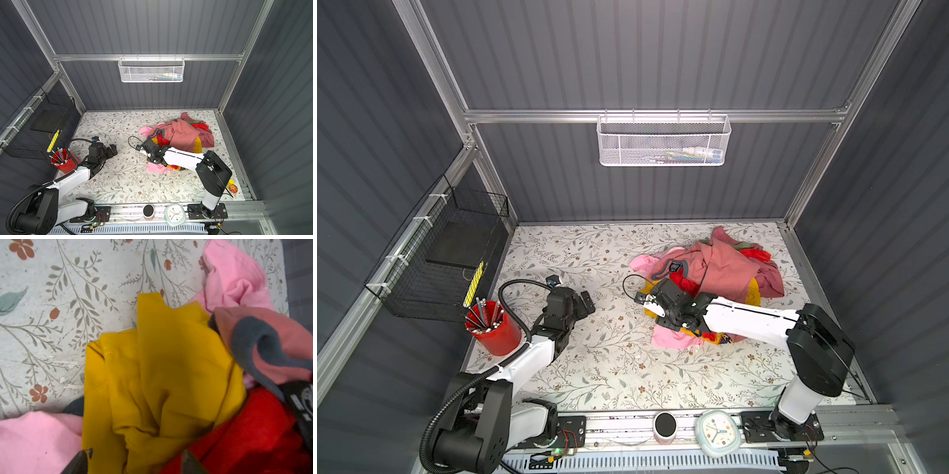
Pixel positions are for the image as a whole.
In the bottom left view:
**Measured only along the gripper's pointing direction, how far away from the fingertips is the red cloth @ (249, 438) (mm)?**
21 mm.

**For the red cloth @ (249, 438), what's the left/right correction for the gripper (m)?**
Right: 0.085 m.

